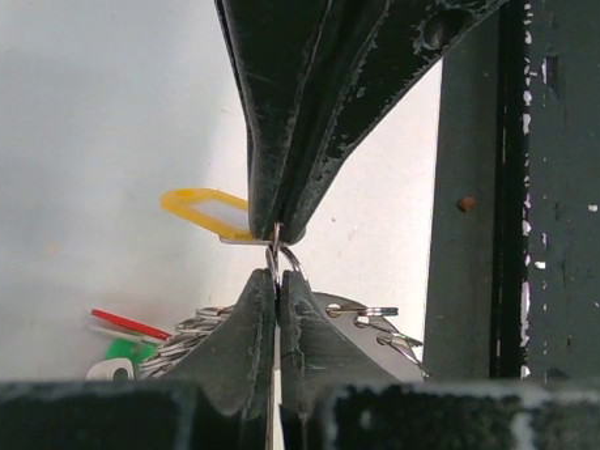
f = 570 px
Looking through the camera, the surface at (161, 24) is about 27.6 cm away.
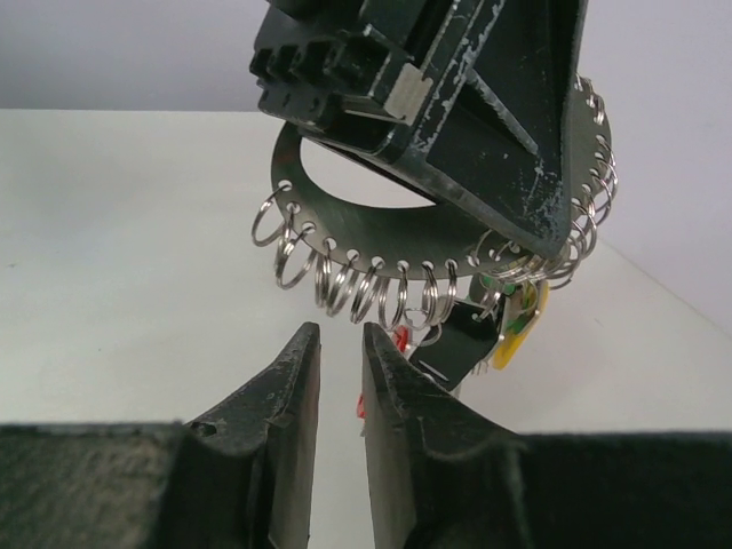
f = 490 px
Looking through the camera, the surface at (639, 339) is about 51.4 cm away.
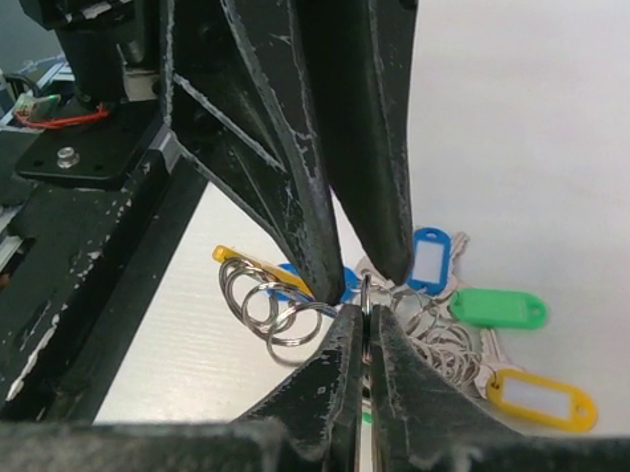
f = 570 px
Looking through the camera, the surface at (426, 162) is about 36.8 cm away.
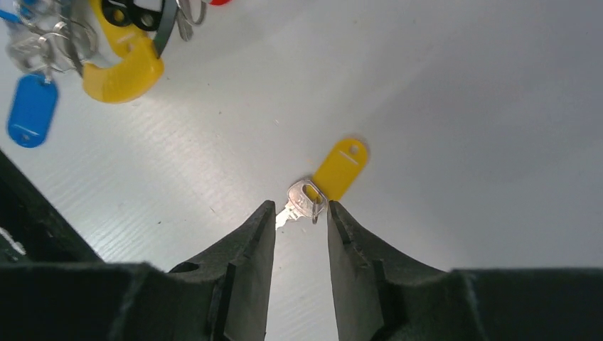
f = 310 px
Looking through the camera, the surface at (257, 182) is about 20.0 cm away.
